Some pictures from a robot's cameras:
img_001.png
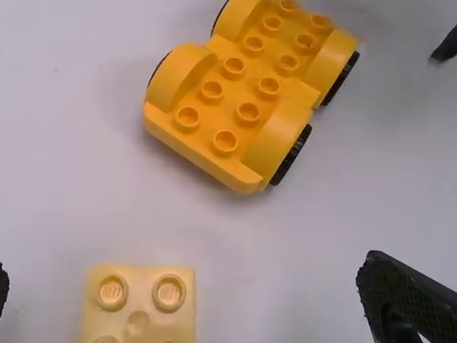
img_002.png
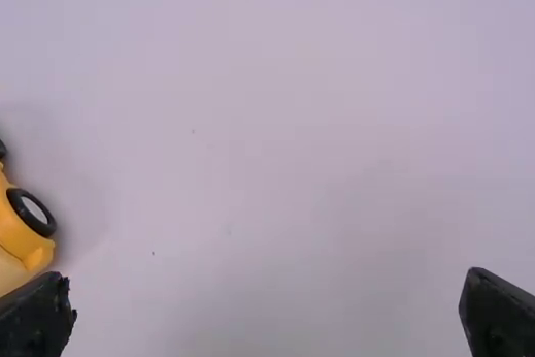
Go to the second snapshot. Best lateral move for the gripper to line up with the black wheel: left.
